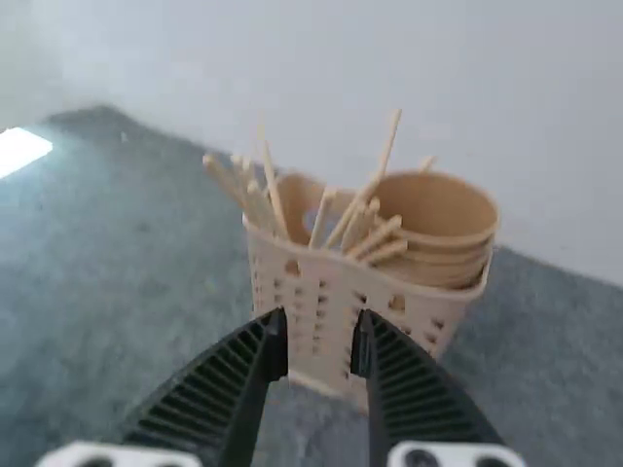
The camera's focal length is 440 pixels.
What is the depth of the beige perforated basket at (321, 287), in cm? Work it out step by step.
True size ≈ 13.5 cm
Edge pixels: (249, 257), (448, 342)
Size in the image = √((448 - 249)² + (342 - 257)²) = 216 px
Depth = focal length × true size / size in the image = 440 × 13.5 / 216 = 27.5 cm
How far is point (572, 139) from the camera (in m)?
0.42
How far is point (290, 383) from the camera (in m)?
0.35
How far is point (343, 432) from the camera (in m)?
0.33
